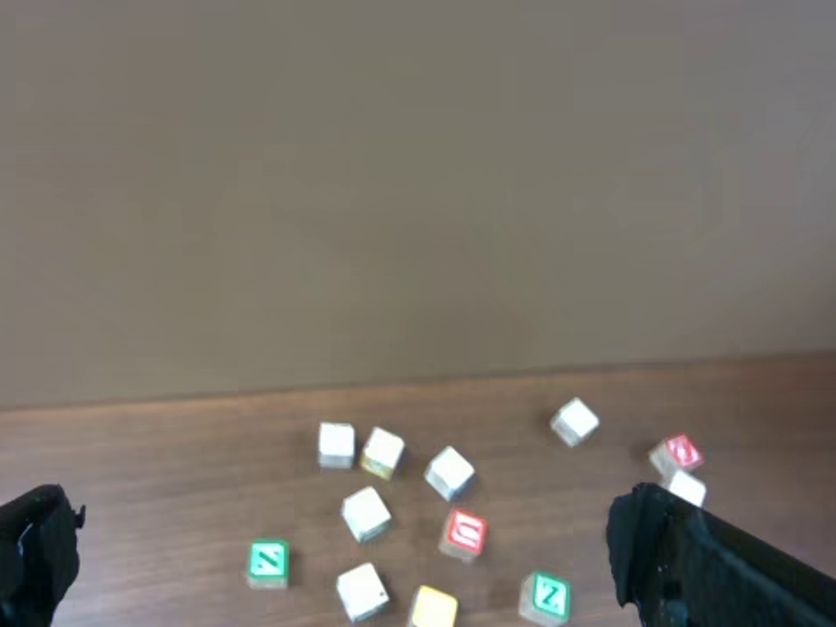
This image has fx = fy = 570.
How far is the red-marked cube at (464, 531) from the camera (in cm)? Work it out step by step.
Real span ≈ 3.7 cm
Edge pixels: (457, 556), (470, 515)
Span in the image = sqrt((470 - 457)^2 + (556 - 515)^2) = 43 px
Distance from the camera = focal length * real span / span in the image = 570 * 3.7 / 43 = 49.0 cm
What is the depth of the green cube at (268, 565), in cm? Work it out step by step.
Real span ≈ 3.9 cm
Edge pixels: (268, 539), (268, 587)
Span in the image = 587 - 539 = 48 px
Distance from the camera = focal length * real span / span in the image = 570 * 3.9 / 48 = 46.3 cm
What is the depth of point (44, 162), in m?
0.359
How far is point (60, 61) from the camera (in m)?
0.314
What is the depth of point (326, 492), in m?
0.532
